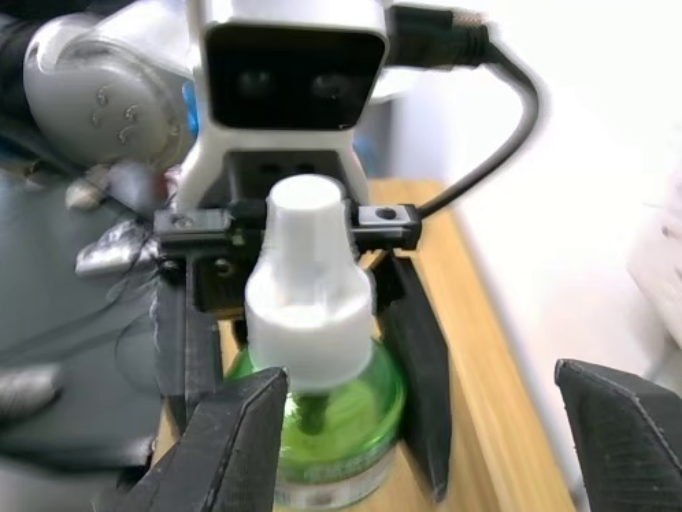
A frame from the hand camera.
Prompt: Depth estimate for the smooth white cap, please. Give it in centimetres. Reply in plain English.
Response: Close to 11.3 centimeters.

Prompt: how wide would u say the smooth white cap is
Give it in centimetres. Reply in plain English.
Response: I'd say 2.7 centimeters.

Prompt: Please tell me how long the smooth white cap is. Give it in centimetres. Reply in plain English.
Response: around 4.8 centimeters

